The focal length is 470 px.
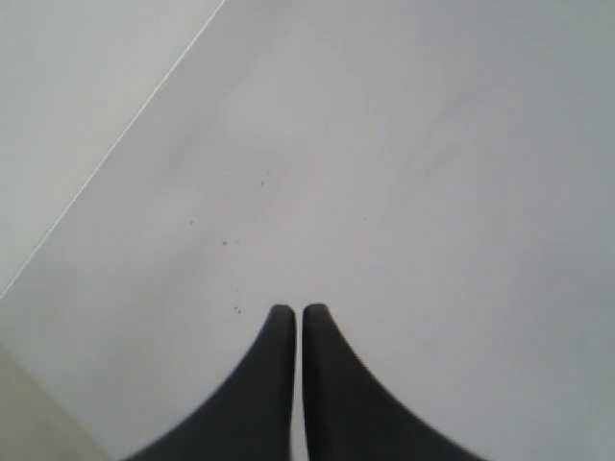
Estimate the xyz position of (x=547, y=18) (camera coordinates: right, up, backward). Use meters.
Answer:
(0.187, 0.148, -0.371)

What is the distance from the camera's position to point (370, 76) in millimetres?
403

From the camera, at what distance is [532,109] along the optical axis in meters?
0.350

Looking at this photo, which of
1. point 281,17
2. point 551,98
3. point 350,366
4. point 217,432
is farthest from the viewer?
point 281,17

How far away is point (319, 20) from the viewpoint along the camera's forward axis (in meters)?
0.440

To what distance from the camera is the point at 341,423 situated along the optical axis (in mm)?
69

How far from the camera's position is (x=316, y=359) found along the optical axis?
0.302 ft

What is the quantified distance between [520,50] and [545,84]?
0.116 ft

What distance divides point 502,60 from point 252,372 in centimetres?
35.9

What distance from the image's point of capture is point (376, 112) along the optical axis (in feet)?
1.278

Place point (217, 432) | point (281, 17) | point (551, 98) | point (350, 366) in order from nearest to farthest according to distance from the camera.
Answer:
point (217, 432) → point (350, 366) → point (551, 98) → point (281, 17)

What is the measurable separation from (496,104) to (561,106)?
0.044 metres

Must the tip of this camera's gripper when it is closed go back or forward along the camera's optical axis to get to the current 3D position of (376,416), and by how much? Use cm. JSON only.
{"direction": "back", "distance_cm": 5.0}

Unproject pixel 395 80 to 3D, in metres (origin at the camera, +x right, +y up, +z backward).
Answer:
(0.074, 0.107, -0.394)

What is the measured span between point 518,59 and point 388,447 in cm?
37.0

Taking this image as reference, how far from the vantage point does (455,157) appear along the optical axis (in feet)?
1.170

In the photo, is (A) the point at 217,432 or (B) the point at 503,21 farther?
(B) the point at 503,21

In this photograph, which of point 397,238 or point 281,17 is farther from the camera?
point 281,17

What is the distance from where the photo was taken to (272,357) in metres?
0.090

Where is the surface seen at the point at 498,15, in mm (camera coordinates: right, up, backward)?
(155, 156, -385)

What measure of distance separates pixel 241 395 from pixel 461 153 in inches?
12.39

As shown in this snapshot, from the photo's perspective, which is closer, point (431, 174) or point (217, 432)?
point (217, 432)

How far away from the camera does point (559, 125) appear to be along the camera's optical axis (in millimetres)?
341

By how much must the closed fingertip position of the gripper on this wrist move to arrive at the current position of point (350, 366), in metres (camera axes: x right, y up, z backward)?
(0.009, 0.003, 0.034)

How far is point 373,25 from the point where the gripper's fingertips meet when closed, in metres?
0.361

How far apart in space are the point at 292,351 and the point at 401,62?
0.351 m
